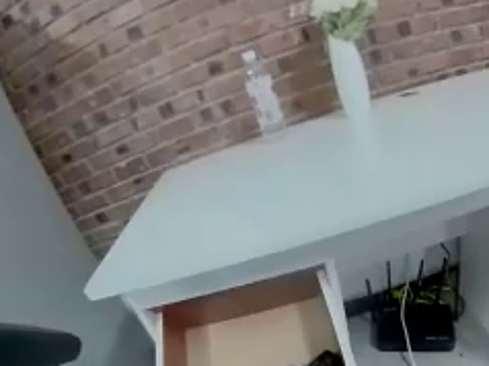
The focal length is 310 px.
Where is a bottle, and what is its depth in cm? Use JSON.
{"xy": [259, 89], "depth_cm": 68.2}
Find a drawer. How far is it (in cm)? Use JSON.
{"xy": [247, 332], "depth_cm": 54.3}
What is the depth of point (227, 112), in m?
0.840
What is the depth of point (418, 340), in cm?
81.6
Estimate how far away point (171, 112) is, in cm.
84.9
